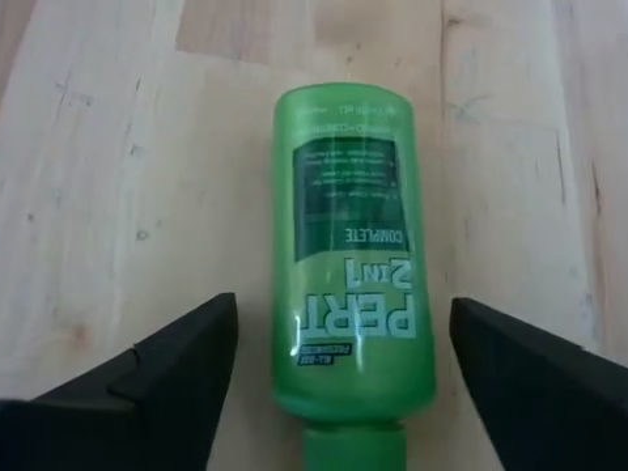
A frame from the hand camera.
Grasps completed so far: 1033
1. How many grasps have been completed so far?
1033 grasps
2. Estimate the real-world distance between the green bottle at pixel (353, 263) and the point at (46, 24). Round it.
4 inches.
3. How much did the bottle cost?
Can't tell from the photo
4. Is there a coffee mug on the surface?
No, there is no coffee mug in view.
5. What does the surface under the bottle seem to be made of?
Light-coloured wood
